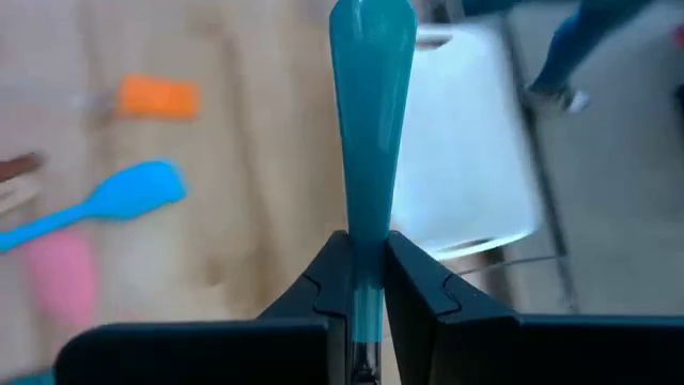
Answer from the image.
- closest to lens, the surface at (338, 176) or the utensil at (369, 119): the utensil at (369, 119)
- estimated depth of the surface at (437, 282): 7.3 centimeters
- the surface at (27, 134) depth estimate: 26.8 centimeters
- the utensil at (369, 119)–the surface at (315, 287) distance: 3.9 centimeters
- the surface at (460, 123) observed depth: 36.5 centimeters
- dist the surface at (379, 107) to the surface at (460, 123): 31.4 centimeters
